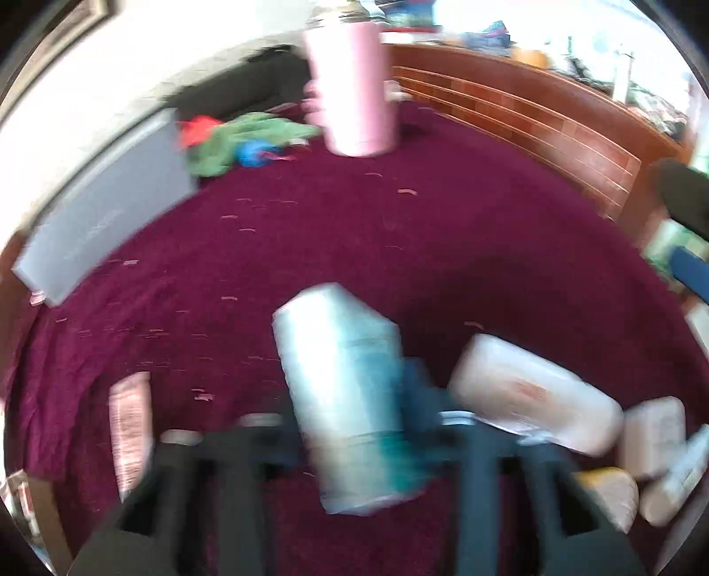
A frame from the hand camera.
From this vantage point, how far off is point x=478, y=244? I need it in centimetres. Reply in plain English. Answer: I'd say 16.6 centimeters.
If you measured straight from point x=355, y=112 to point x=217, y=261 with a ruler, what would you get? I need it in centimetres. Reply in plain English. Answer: Approximately 18.0 centimeters.
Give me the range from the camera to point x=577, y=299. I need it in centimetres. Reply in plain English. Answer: Somewhere near 13.3 centimeters.
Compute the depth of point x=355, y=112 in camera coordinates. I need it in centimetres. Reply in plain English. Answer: Point x=355, y=112 sits about 20.9 centimeters away.
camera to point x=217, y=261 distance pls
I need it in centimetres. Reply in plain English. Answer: Looks like 18.9 centimeters.
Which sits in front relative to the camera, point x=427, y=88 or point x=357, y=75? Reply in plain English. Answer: It's point x=357, y=75.
